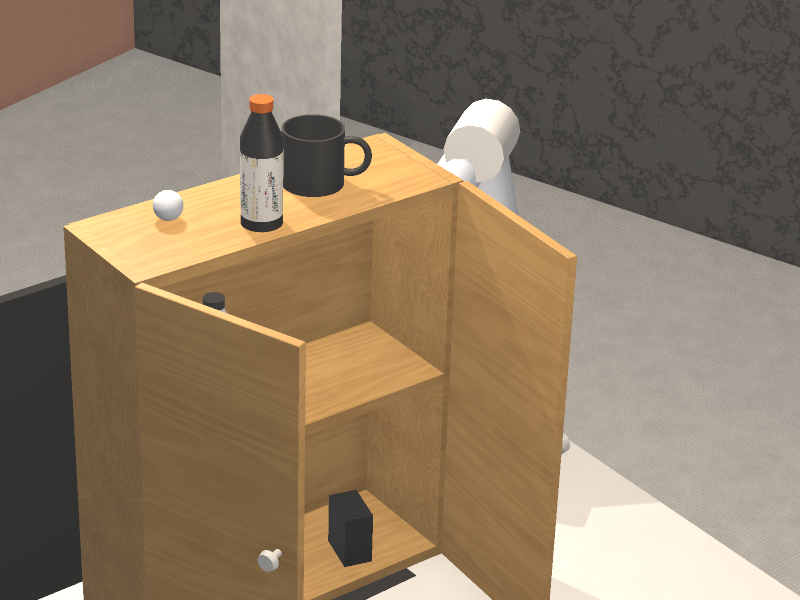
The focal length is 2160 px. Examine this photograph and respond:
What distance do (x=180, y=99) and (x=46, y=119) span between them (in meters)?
0.420

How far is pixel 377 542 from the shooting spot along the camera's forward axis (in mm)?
3224

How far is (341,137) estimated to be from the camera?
9.371 ft

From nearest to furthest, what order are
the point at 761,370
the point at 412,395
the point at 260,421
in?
the point at 260,421 → the point at 412,395 → the point at 761,370

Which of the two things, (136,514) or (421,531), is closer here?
(136,514)

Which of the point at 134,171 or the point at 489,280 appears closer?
the point at 489,280

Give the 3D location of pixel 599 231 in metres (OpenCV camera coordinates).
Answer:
(0.548, -0.188, 5.944)

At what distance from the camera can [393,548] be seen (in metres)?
3.212

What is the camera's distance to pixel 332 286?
3.116 metres

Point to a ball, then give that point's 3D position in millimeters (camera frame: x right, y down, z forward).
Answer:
(168, 205), at (-297, -121, 2778)

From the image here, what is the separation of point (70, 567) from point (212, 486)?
97.9 cm

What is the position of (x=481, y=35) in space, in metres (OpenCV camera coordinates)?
(0.230, -0.747, 6.113)

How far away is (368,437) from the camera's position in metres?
3.292

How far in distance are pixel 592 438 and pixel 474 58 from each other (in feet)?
4.999

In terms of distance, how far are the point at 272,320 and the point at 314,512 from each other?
36.6 cm

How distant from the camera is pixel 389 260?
3.104 meters

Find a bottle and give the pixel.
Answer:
(261, 168)

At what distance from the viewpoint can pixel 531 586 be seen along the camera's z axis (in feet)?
9.947

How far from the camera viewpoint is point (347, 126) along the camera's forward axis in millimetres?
6482
